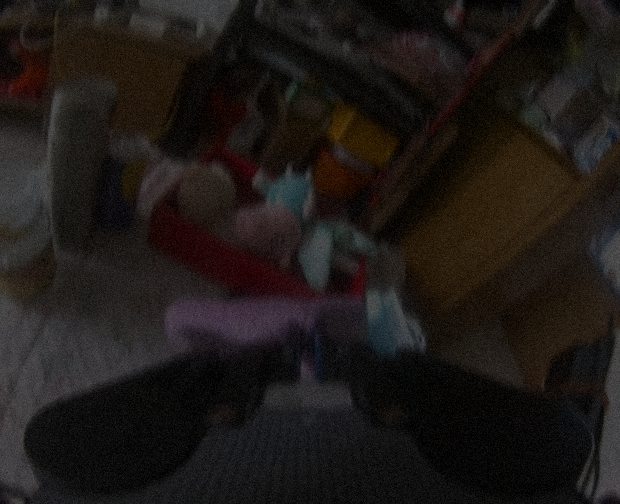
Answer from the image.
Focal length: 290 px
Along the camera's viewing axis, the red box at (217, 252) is 12 inches out.
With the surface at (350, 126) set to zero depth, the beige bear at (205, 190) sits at -15 inches.
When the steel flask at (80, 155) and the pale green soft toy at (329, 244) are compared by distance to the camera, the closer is the steel flask.
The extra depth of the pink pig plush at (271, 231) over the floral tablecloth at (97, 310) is 4 inches.
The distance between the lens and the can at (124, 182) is 10 inches.
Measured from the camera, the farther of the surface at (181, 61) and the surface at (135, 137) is the surface at (181, 61).
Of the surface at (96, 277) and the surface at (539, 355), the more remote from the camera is the surface at (539, 355).
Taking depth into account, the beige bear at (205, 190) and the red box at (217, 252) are 3 inches apart.
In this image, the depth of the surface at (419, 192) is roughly 39 inches.
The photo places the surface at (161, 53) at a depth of 18 inches.
